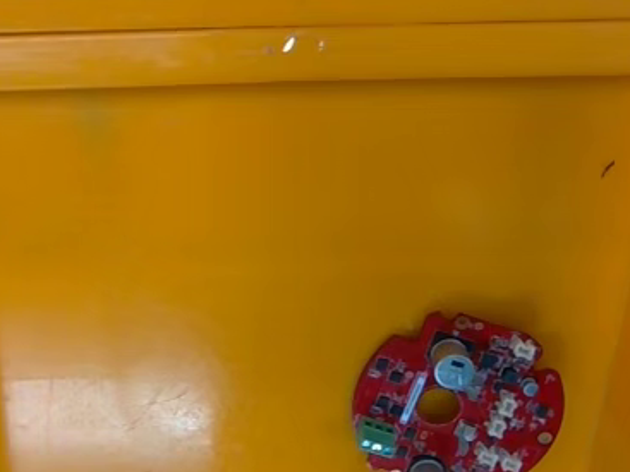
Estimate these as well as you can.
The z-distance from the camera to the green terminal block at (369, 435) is 30.1cm.
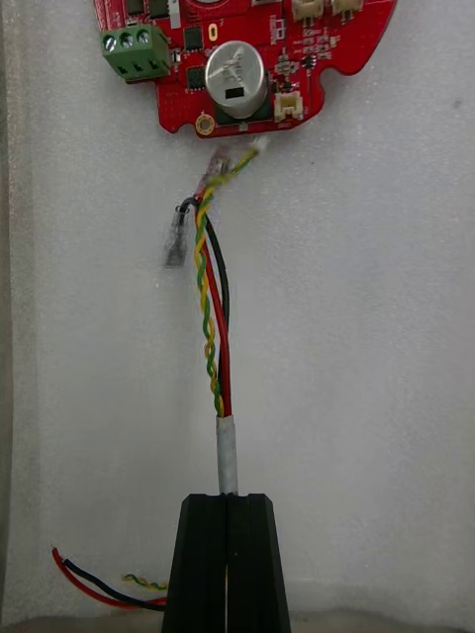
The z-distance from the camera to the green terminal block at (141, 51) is 10.8cm.
